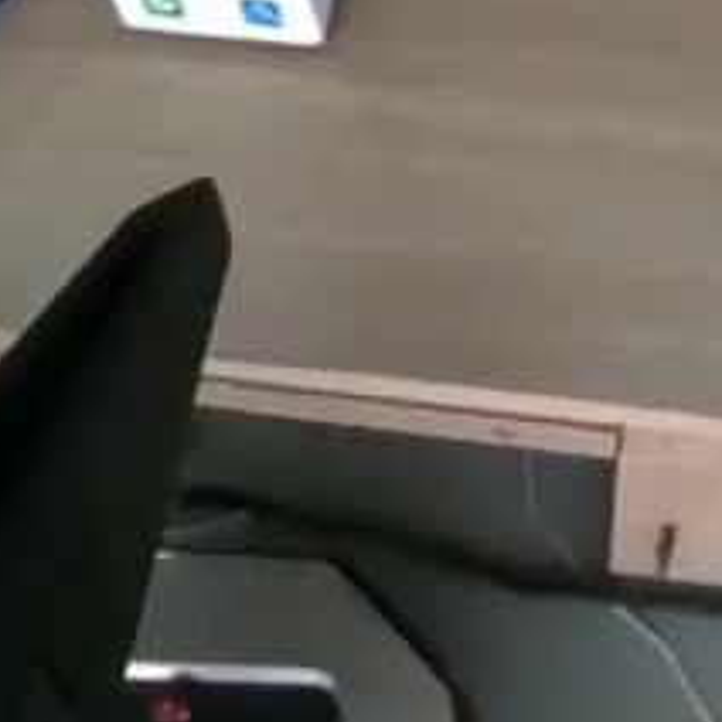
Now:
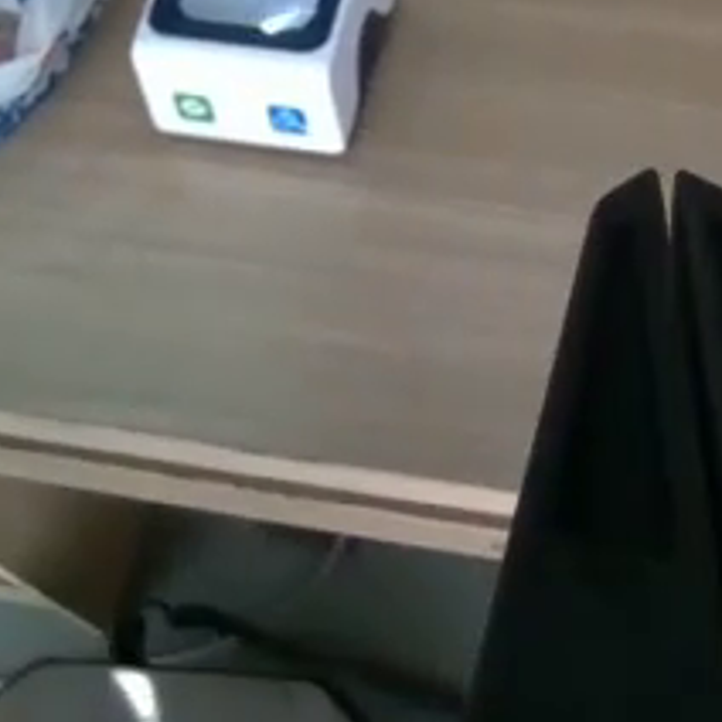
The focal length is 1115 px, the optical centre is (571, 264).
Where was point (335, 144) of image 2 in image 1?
[312, 35]
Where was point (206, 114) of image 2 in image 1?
[175, 9]
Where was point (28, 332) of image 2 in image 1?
[12, 245]
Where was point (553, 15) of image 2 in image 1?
out of view
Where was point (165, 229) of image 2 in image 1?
[142, 133]
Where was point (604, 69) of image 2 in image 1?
out of view
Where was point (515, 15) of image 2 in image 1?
out of view
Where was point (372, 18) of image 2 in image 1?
out of view
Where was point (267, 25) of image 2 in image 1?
out of view
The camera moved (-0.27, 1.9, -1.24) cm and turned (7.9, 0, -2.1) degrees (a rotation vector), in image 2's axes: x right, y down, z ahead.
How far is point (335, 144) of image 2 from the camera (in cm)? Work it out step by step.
Match in image 1: (312, 35)
Lens distortion: small
Corrected for the turn = (312, 35) rotated by (-7.9, 0, 2.1) degrees = (323, 183)
Parallax in y = 183 − 144 = 39 px
Pixels from centre = 183 − 264 = -81 px
Depth = (focal length × move down − pixels from centre × move ahead) ÷ parallax = (1115 × 1.9 − (-81) × (-1.24)) ÷ 39 = (2118.5 − 100.44) ÷ 39 = 2018.06 ÷ 39 = 51.7 cm
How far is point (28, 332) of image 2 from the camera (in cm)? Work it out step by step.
Match in image 1: (12, 245)
Lens distortion: small
Corrected for the turn = (12, 245) rotated by (-7.9, 0, 2.1) degrees = (7, 379)
Parallax in y = 379 − 332 = 47 px
Pixels from centre = 379 − 264 = 115 px
Depth = (focal length × move down − pixels from centre × move ahead) ÷ parallax = (1115 × 1.9 − 115 × (-1.24)) ÷ 47 = (2118.5 − (-142.6)) ÷ 47 = 2261.1 ÷ 47 = 48.1 cm
